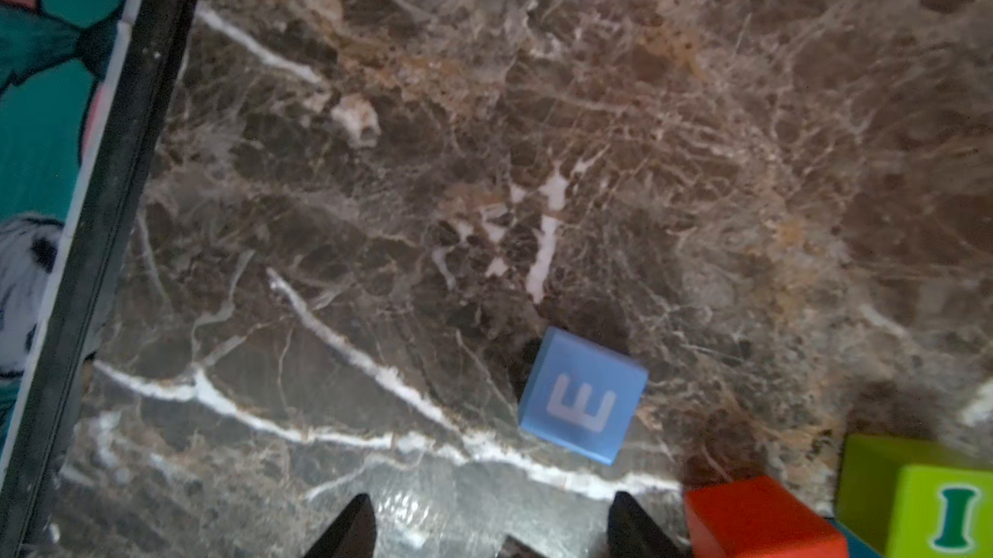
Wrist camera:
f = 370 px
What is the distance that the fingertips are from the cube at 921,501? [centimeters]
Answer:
11.9
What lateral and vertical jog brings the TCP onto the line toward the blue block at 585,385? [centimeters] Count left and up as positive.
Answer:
[-2.8, +1.9]
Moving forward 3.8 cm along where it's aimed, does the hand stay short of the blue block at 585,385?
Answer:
no
